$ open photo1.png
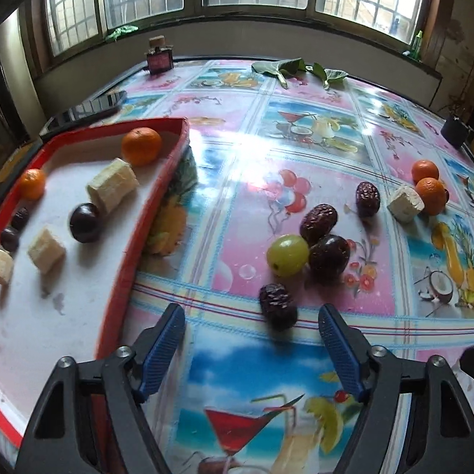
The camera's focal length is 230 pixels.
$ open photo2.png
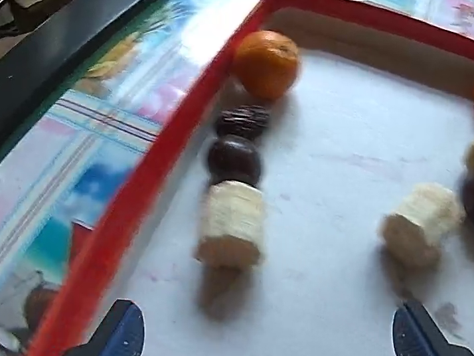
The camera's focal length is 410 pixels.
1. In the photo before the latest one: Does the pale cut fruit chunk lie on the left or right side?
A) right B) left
B)
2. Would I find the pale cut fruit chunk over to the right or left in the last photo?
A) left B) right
B)
